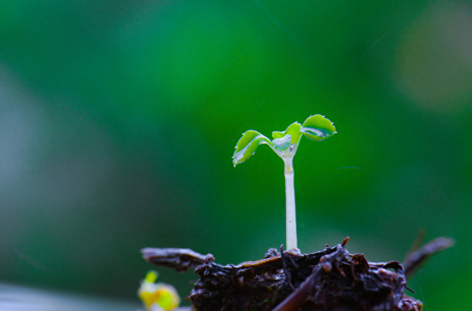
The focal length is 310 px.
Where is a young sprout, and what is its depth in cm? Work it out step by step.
Pixel: (287, 154)
Edges: (287, 249), (290, 124)
Apparent span = sqrt((290 - 287)^2 + (249 - 124)^2) = 125 px
Physical span: about 2.4 cm
Distance = focal length * physical span / apparent span = 310 * 2.4 / 125 = 6.0 cm
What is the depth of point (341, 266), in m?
0.047
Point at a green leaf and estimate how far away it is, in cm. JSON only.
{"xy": [248, 145], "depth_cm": 6.0}
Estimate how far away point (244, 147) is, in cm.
6.2
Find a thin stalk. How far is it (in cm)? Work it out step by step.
Pixel: (290, 204)
Edges: (288, 157), (292, 248)
Apparent span = sqrt((292 - 288)^2 + (248 - 157)^2) = 91 px
Physical span: about 1.8 cm
Distance = focal length * physical span / apparent span = 310 * 1.8 / 91 = 6.1 cm
